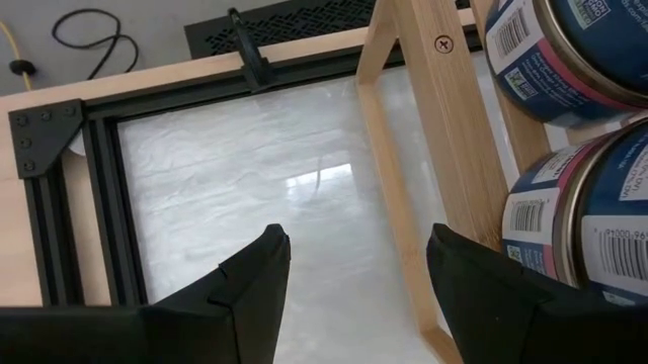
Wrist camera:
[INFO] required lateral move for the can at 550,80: right
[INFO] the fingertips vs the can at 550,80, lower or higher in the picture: lower
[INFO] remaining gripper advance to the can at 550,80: 1 in
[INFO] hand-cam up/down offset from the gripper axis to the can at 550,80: up by 2 in
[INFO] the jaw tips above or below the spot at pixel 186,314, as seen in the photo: above
